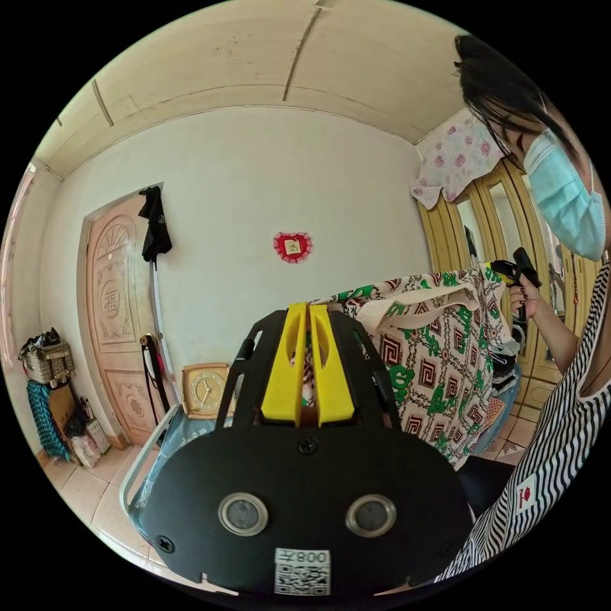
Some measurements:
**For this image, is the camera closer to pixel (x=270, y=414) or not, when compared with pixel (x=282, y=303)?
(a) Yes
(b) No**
(a)

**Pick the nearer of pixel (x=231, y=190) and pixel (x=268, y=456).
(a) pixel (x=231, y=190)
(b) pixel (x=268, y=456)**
(b)

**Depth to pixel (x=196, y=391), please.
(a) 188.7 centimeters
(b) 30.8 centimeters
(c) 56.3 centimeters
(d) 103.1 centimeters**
(d)

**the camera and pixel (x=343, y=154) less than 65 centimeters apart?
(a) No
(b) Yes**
(a)

